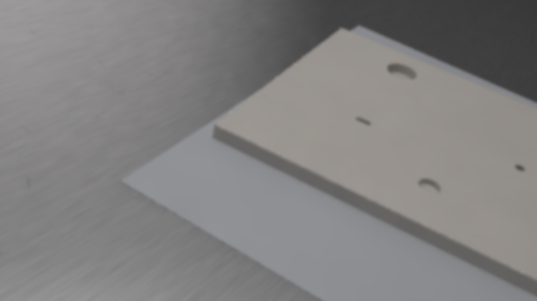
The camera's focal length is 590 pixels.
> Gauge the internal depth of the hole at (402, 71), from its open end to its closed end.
roughly 0.3 inches
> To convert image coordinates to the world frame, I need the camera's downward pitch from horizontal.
roughly 36°
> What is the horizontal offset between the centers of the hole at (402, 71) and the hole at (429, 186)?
roughly 5.9 inches
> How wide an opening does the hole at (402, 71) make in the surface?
roughly 1.0 inches
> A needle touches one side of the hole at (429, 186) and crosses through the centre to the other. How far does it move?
roughly 0.6 inches
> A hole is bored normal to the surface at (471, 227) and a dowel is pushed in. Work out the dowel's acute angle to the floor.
roughly 90°
